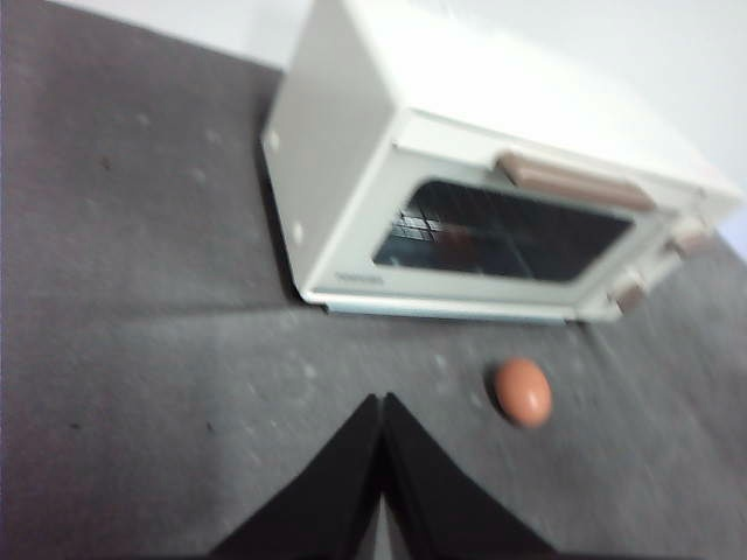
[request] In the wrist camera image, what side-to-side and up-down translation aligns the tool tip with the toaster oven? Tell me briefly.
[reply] About 5.2 cm to the right and 1.4 cm up.
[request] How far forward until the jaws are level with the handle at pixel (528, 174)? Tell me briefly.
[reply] About 22.8 cm.
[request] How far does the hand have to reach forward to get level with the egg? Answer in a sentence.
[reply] I'd say 28.3 cm.
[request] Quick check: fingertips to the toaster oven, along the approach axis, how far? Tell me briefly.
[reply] Approximately 25.0 cm.
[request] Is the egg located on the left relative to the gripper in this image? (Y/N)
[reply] N
